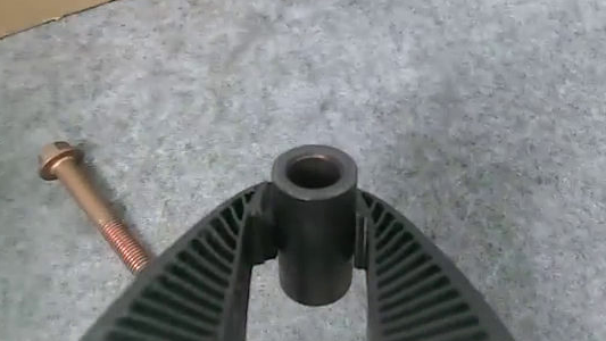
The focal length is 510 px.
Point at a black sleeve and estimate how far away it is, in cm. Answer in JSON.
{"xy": [313, 223], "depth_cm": 11.3}
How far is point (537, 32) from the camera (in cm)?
27.9
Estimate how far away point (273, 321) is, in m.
0.218
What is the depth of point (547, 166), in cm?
24.6
